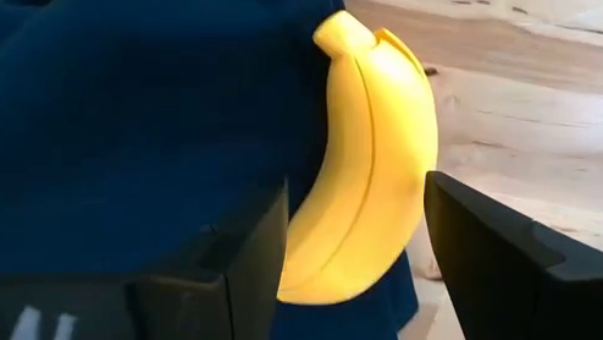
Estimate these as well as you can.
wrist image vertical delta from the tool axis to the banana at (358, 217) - 0.5 inches down.
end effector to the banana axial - 0.2 inches.
